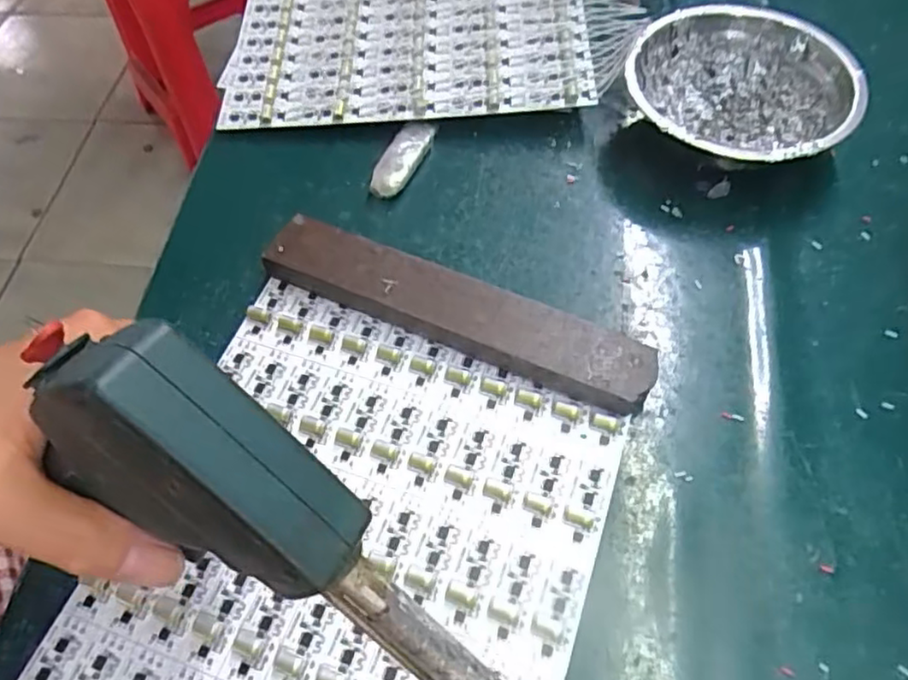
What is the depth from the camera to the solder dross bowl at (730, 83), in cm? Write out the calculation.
Edges: (623, 66), (868, 102)
Actual size across the view: about 14.4 cm
Size in pixels = sqrt((868 - 623)^2 + (102 - 66)^2) = 248 px
Focal length: about 660 px
Distance = focal length * actual size / size in pixels = 660 * 14.4 / 248 = 38.3 cm
